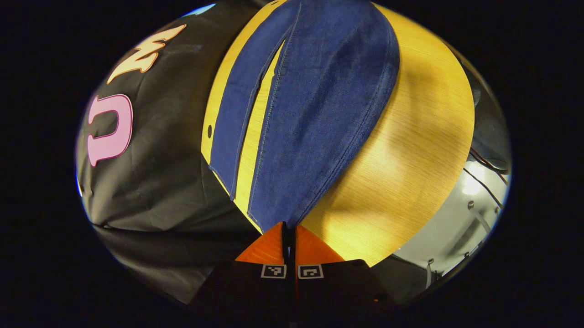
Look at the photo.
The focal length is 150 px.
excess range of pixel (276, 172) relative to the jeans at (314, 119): 0.060 m.
